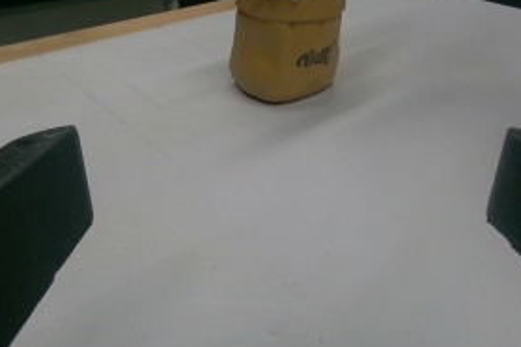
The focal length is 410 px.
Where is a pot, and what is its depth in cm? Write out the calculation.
Location: (288, 34)
Endpoints: (235, 18), (340, 29)
Span in the image = sqrt((340 - 235)^2 + (29 - 18)^2) = 106 px
True span: about 7.4 cm
Distance from the camera = focal length * true span / span in the image = 410 * 7.4 / 106 = 28.6 cm
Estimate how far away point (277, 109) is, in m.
0.293
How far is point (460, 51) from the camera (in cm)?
39.7
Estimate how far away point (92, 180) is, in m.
0.222
